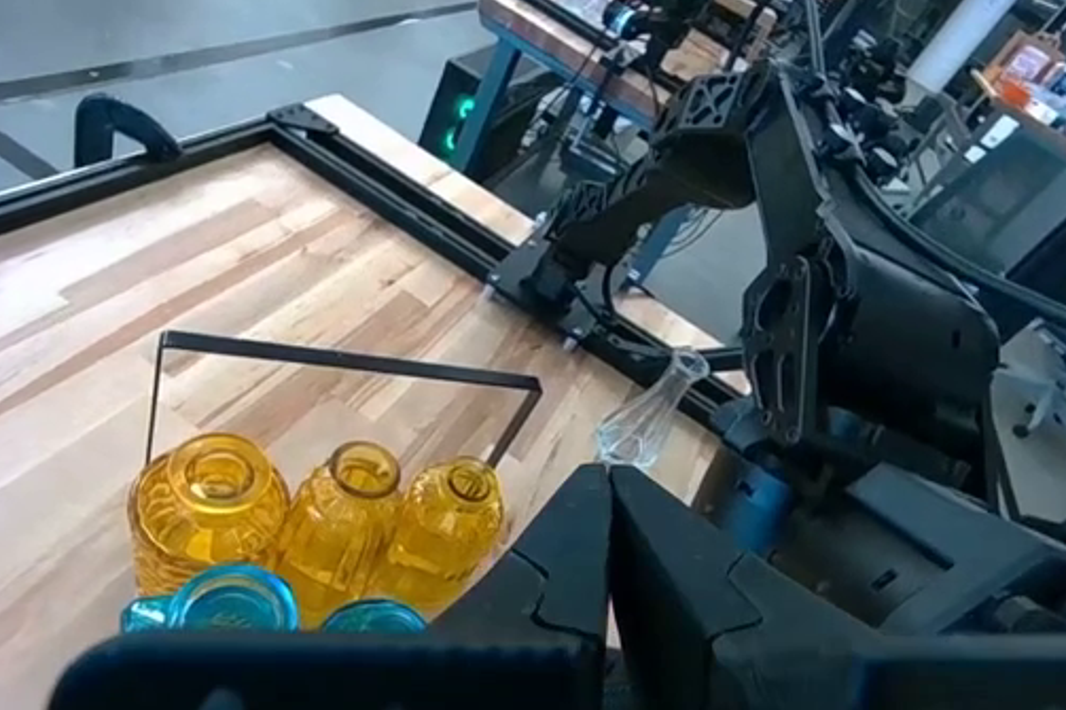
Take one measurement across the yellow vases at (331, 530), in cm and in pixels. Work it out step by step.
True span ≈ 5.1 cm
Opposite edges: (291, 508), (378, 555)
Span in pixels = √((378 − 291)² + (555 − 508)²) = 99 px
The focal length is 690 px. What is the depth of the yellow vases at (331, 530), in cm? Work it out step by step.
Depth = focal length × true span / span in pixels = 690 × 5.1 / 99 = 35.5 cm
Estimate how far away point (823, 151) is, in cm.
31.3
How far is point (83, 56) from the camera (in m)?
2.262
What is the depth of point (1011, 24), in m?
4.699
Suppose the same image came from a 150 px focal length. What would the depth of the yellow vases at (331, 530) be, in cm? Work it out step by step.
Depth = focal length × true span / span in pixels = 150 × 5.1 / 99 = 7.7 cm
